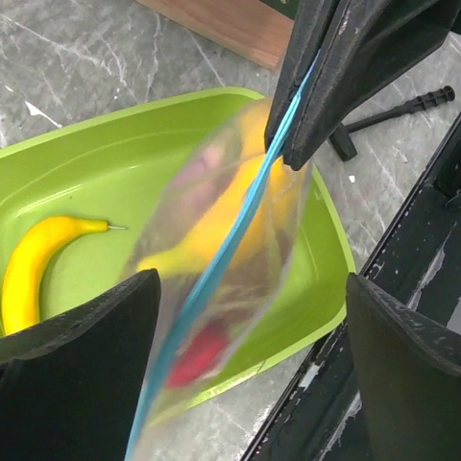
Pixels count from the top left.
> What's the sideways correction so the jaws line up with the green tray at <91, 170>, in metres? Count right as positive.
-0.191
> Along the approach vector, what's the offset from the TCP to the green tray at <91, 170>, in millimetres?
255
